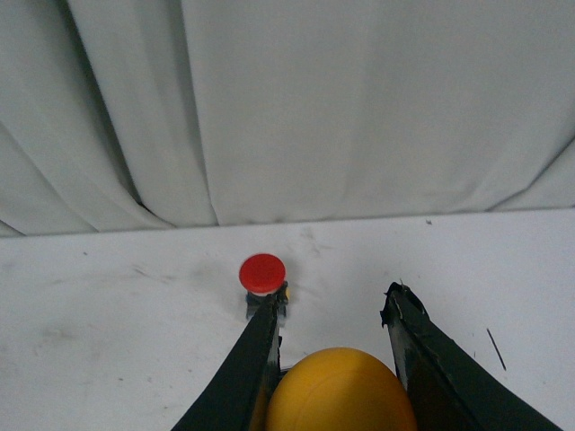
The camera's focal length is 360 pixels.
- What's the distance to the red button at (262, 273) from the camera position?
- approximately 11.8 inches
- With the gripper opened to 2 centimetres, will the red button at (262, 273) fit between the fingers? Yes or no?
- no
